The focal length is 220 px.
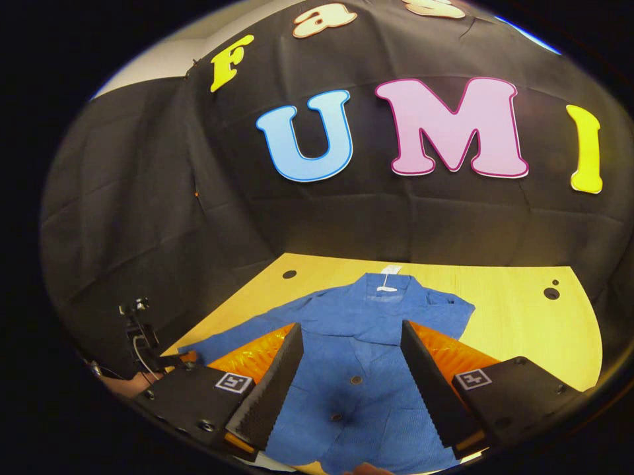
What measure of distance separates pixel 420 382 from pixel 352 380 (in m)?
0.305

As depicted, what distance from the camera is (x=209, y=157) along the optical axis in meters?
0.757

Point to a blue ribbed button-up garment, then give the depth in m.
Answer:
(376, 309), 0.491 m

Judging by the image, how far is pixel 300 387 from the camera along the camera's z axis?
31.7 centimetres

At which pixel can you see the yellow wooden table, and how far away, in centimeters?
(516, 316), 29.4 centimeters

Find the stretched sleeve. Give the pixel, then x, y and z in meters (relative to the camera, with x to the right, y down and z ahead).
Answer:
[231,340], at (-0.256, 0.326, 0.508)

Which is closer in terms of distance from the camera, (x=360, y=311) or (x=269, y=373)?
(x=269, y=373)

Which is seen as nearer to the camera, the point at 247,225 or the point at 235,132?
the point at 235,132

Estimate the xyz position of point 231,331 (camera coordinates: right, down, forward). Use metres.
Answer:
(-0.268, 0.314, 0.546)

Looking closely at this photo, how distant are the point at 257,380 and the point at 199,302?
4.306 ft

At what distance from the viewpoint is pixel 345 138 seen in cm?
52.7

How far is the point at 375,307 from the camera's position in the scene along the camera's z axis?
1.640 ft

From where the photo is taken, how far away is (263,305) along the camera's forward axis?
0.647 m

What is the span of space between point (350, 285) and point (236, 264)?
62.5cm

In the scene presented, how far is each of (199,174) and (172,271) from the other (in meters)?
0.639

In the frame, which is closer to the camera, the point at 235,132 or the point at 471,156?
the point at 471,156

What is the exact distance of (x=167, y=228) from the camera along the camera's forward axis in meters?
0.892

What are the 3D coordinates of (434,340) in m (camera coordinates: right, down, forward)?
(0.068, 0.071, 0.099)

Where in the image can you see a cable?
(135,348)

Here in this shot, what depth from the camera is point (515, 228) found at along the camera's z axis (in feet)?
1.290

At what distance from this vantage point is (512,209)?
0.376 meters
